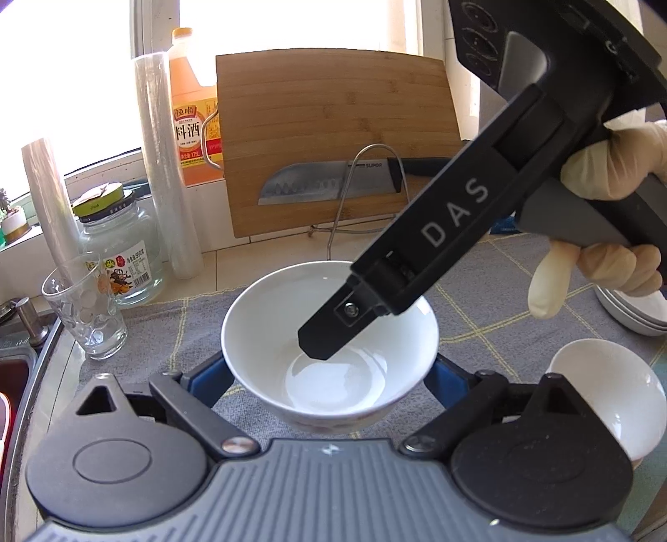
depth order the surface at (90, 255) vs the surface at (313, 108) - farther ... The surface at (313, 108)
the surface at (142, 229) camera depth ... 32.8 cm
depth of the surface at (99, 204) ... 27.5 cm
farther of the surface at (450, 75) and the surface at (574, 259) ... The surface at (450, 75)
dist the surface at (99, 204) to the surface at (450, 75) ... 64.9 cm
camera range to the surface at (116, 131) ... 42.9 cm
real distance the surface at (116, 131) to the surface at (574, 259) ... 65.7 cm
